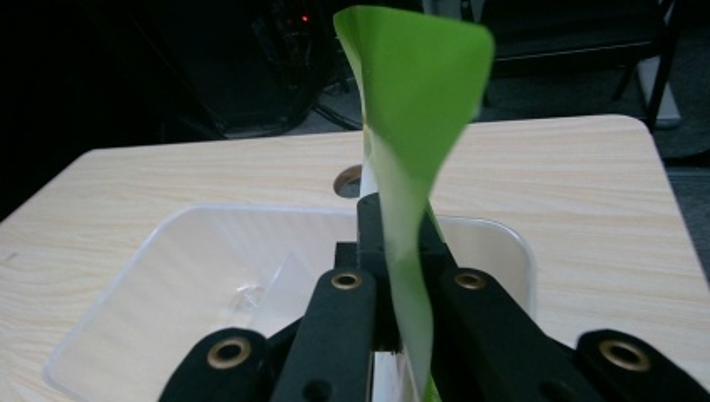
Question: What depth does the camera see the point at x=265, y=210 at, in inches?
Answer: The camera is 9.2 inches from the point at x=265, y=210.

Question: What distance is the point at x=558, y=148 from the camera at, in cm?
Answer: The depth is 32.2 centimeters.

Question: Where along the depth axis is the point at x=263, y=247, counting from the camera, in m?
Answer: That's 0.264 meters.

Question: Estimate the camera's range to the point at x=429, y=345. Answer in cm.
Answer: 6.9 centimeters, roughly.

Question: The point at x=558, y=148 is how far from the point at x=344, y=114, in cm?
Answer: The distance is about 146.5 centimeters.

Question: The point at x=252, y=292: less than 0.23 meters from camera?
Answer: no

